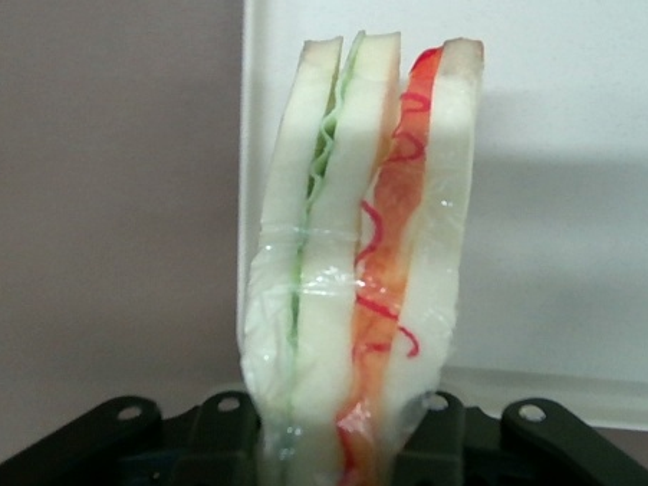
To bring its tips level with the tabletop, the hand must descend 98 mm.
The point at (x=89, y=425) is 160 mm above the tabletop.
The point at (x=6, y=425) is 0 mm above the tabletop.
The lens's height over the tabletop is 246 mm.
